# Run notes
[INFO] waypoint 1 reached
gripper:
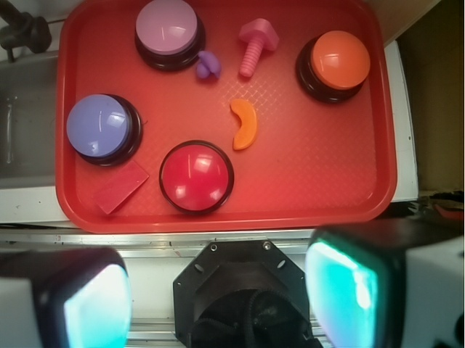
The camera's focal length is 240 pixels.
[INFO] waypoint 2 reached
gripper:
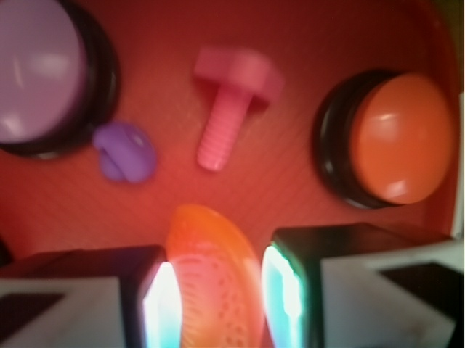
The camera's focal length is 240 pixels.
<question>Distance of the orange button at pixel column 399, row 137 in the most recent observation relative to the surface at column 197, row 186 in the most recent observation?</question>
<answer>11.4 cm</answer>
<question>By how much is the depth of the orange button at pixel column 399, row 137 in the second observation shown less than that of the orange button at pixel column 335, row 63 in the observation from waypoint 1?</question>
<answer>14.2 cm</answer>
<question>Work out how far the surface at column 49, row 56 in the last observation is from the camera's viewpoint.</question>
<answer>9.5 cm</answer>
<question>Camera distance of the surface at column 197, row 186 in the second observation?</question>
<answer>14.4 cm</answer>
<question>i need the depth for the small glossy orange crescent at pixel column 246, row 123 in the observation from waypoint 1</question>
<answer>28.0 cm</answer>
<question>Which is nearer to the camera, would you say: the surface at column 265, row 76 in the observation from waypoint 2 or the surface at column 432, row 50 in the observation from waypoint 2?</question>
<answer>The surface at column 265, row 76 in the observation from waypoint 2</answer>
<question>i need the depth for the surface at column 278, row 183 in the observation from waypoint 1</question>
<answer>29.1 cm</answer>
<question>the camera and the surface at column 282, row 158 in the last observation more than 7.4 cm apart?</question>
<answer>Yes</answer>
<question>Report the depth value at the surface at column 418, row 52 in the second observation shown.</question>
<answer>14.9 cm</answer>
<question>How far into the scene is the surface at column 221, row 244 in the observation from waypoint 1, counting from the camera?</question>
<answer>27.8 cm</answer>
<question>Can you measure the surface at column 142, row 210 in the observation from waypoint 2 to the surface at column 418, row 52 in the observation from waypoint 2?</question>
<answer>21.1 cm</answer>
